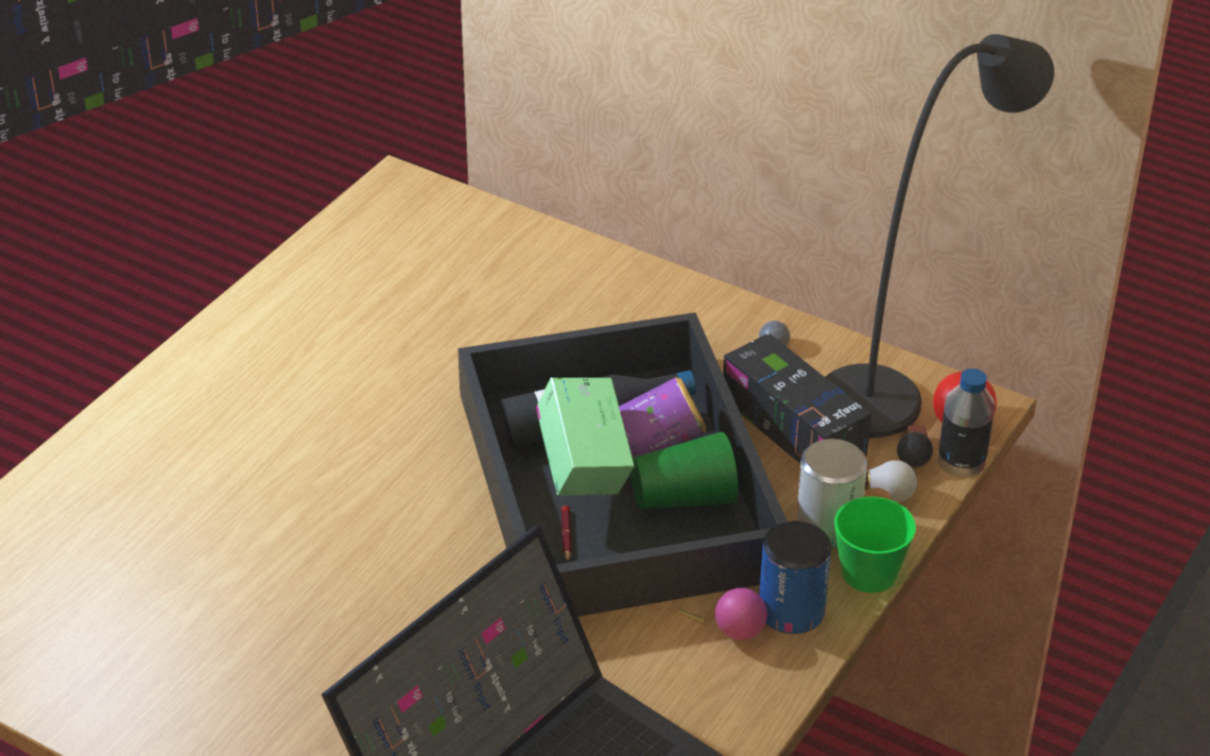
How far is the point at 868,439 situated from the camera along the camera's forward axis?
275.1 centimetres

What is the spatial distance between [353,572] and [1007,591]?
1154 mm

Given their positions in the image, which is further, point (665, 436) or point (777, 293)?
point (777, 293)

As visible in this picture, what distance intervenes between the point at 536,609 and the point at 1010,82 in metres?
0.839

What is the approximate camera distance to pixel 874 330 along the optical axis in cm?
276.3

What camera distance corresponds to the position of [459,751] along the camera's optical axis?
2.357m

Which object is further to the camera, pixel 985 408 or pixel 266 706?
pixel 985 408

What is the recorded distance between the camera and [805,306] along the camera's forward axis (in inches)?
128.51

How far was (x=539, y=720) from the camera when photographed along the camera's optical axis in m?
2.429

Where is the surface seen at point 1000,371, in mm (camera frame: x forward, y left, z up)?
(3138, -537, 8)

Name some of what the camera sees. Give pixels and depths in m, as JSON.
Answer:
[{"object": "ball", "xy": [741, 613], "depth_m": 2.508}, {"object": "bottle", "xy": [966, 426], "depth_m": 2.694}]

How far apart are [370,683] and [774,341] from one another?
2.565 ft

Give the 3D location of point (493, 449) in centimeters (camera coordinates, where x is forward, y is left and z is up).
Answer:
(266.8, 12.8, -8.2)

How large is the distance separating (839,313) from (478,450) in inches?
27.58

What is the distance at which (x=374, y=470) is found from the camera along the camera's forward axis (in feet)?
9.022

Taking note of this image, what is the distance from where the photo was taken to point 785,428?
275.7 centimetres

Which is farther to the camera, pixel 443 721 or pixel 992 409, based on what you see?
pixel 992 409

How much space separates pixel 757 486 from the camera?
2.636m
